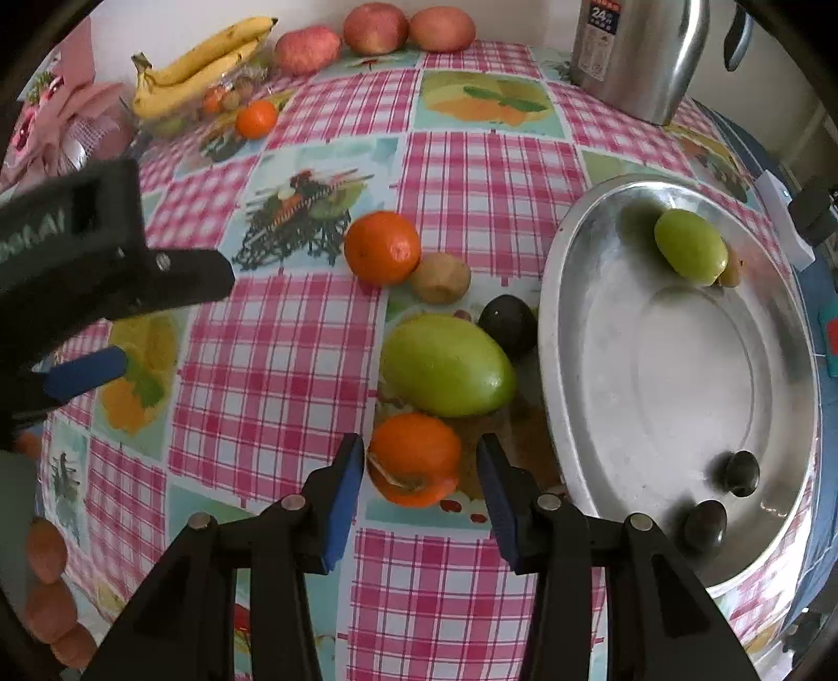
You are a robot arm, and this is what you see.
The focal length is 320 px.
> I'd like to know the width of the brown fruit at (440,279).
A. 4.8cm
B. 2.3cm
B. 2.3cm
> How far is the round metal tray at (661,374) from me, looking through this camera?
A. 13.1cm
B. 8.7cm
A. 13.1cm
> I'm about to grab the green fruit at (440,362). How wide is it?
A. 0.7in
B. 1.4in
B. 1.4in
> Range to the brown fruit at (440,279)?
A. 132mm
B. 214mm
A. 132mm
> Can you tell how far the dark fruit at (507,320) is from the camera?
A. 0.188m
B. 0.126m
B. 0.126m
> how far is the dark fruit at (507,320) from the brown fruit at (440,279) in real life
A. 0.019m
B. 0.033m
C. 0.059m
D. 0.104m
B. 0.033m
